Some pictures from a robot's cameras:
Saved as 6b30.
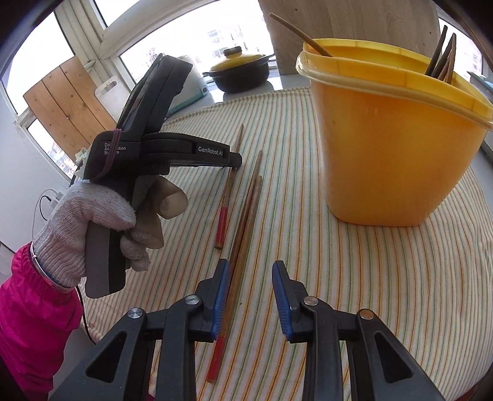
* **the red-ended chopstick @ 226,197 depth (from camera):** 21.8cm
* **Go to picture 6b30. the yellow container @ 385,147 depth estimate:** 7.7cm
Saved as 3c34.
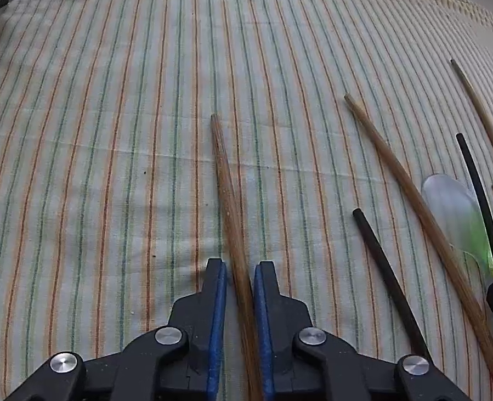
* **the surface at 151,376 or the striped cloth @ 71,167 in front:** the surface at 151,376
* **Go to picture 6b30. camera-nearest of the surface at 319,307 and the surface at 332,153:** the surface at 319,307
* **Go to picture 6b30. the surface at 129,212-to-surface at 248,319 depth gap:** 2.2cm
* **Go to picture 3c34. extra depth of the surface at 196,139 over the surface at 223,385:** 3.8cm
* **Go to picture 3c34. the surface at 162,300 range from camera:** 11.9cm
